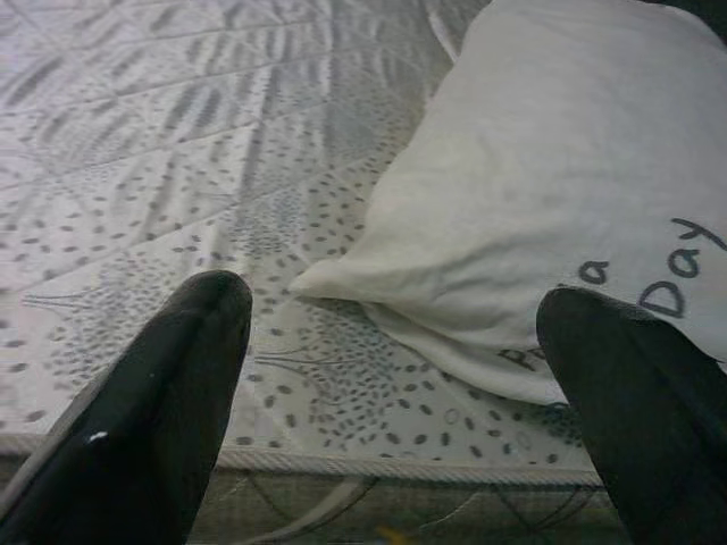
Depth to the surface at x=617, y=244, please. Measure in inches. 10.1 in or so.
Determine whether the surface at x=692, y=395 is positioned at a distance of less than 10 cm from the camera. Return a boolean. true
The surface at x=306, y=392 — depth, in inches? Depth: 11.2 in.
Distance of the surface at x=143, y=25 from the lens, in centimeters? Around 55.9 cm.
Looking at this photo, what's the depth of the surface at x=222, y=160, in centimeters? Looks like 41.8 cm.
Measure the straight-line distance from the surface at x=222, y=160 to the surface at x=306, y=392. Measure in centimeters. It's about 23.9 cm.
